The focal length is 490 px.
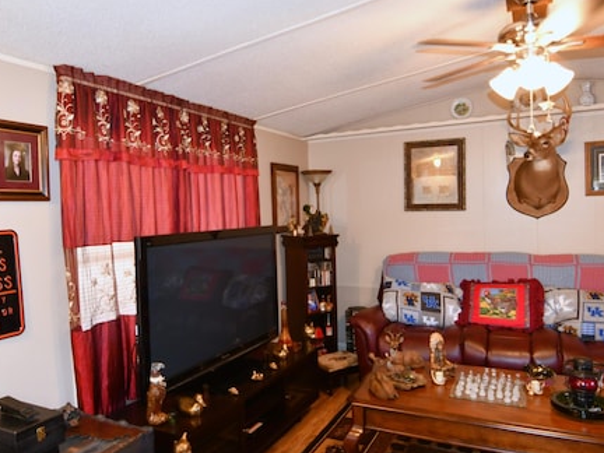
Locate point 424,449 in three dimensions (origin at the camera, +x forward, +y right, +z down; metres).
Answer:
(2.92, 0.72, 1.32)

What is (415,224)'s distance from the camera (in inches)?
181

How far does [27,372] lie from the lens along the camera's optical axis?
2.09 meters

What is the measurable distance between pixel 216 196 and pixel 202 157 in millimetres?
279

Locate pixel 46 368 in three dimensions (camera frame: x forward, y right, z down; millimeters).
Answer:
(2168, -1171, 651)

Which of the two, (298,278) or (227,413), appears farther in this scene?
(298,278)

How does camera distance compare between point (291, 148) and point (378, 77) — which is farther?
point (291, 148)

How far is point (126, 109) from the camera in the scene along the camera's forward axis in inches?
101

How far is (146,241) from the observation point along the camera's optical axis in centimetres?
221

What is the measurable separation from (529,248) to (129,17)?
3605 millimetres

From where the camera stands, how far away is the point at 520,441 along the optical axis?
2264 millimetres

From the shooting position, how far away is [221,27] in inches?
84.6

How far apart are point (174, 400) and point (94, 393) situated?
1.27 ft

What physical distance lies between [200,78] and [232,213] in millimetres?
1041

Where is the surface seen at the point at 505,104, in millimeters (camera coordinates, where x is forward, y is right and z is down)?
(4219, 1665, -1002)

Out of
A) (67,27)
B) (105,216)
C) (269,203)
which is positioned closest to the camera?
(67,27)

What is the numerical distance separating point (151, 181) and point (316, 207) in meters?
2.30

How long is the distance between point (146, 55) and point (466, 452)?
2.76 meters

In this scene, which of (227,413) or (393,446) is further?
(393,446)

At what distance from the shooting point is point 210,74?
269cm

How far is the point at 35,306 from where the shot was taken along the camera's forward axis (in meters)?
2.13

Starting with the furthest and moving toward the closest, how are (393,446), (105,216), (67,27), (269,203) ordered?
1. (269,203)
2. (393,446)
3. (105,216)
4. (67,27)

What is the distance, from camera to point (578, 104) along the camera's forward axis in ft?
13.4
